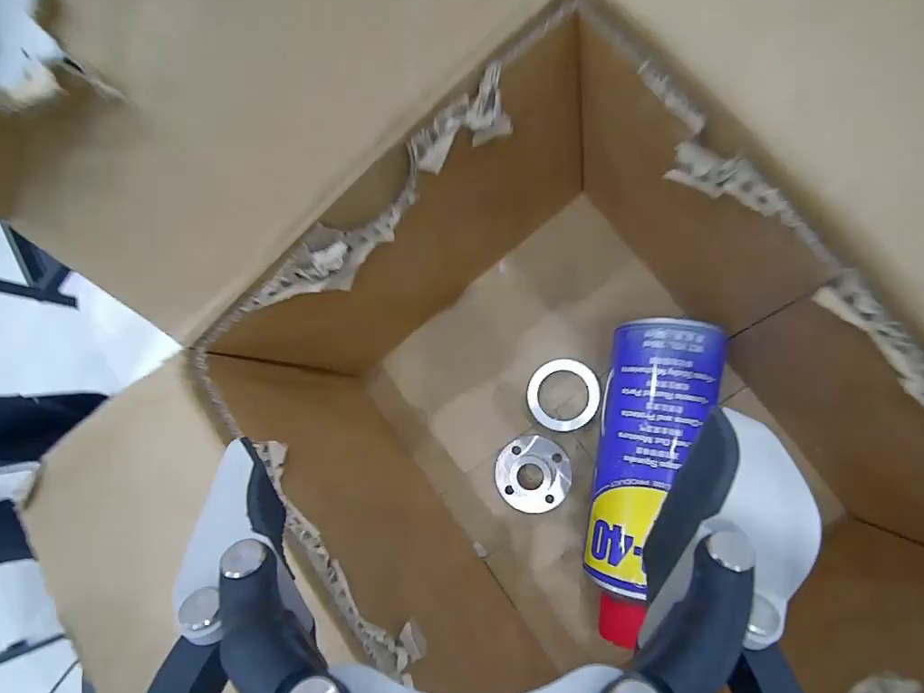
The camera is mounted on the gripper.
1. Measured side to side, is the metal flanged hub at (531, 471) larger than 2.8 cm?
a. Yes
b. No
a.
